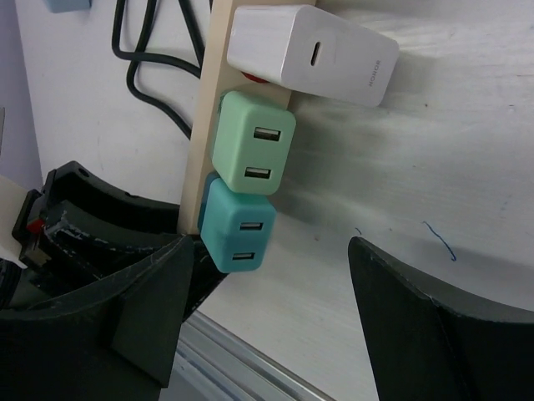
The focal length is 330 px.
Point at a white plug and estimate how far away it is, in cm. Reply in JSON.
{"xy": [301, 48], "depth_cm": 11.6}
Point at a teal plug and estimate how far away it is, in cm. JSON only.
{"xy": [238, 223], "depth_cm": 15.4}
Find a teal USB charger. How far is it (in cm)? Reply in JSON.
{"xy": [254, 129], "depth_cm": 14.0}
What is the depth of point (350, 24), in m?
0.121
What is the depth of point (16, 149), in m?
0.576
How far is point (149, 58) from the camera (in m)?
0.282
